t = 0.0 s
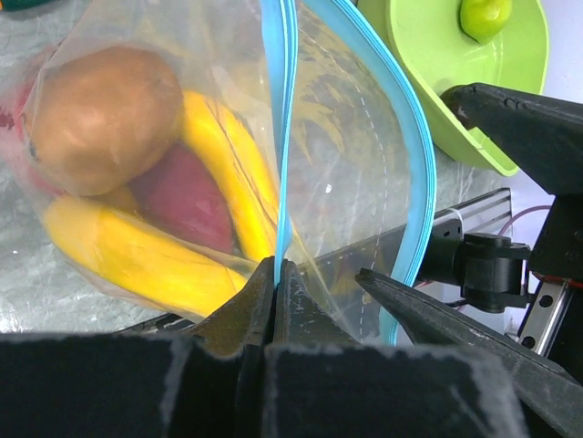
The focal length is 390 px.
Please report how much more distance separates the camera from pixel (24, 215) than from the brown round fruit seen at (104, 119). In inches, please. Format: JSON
{"result_in": 2.9}
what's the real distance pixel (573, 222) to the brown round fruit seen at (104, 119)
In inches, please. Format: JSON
{"result_in": 8.9}
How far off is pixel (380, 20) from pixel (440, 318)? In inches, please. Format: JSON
{"result_in": 14.0}
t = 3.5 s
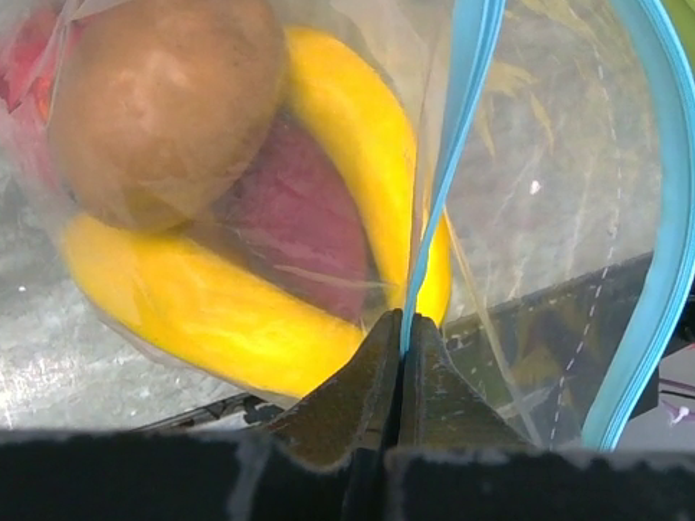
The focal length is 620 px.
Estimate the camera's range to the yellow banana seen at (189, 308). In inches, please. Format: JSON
{"result_in": 8.5}
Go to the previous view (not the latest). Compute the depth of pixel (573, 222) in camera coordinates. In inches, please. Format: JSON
{"result_in": 6.6}
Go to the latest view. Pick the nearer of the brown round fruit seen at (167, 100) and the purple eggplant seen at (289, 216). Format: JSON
{"result": "brown round fruit"}
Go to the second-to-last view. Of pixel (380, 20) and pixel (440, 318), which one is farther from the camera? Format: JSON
{"result": "pixel (380, 20)"}
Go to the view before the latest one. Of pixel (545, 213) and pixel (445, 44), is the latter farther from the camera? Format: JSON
{"result": false}
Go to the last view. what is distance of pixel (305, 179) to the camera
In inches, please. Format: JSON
{"result_in": 8.8}
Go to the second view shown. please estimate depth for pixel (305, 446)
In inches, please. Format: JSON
{"result_in": 2.9}
